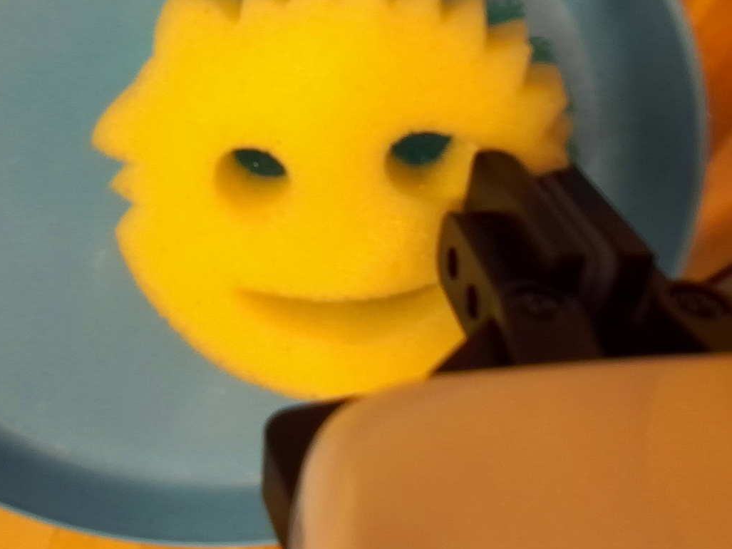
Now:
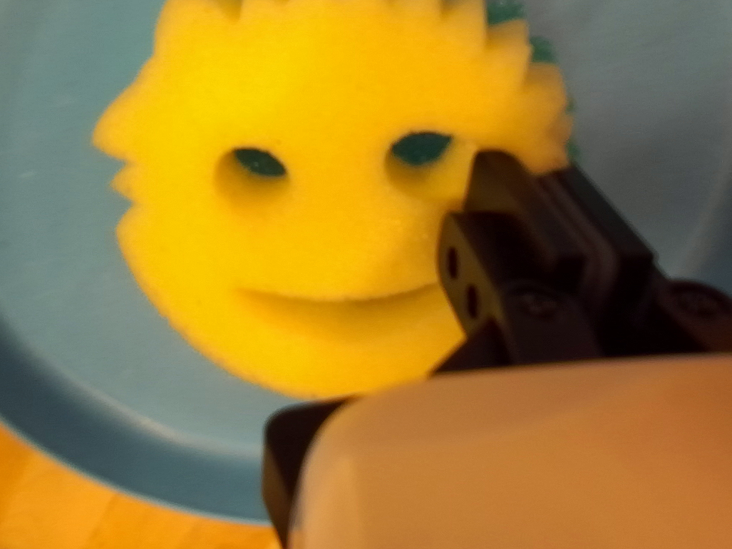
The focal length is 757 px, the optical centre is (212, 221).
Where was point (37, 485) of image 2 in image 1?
out of view
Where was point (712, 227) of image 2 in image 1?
hidden
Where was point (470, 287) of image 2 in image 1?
on the gripper
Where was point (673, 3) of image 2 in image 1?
hidden
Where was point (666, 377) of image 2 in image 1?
on the gripper
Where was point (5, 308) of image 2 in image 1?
out of view
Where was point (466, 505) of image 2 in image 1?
on the gripper
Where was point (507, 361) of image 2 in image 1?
on the gripper
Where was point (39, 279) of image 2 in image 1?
out of view
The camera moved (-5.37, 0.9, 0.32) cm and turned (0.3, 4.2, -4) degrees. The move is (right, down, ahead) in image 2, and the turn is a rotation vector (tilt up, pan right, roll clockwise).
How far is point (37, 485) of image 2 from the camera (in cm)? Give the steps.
In image 1: out of view, so can't triangulate
Estimated depth ≈ 29.1 cm
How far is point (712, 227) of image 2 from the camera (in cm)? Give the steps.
In image 1: hidden, so can't triangulate
Estimated depth ≈ 22.5 cm
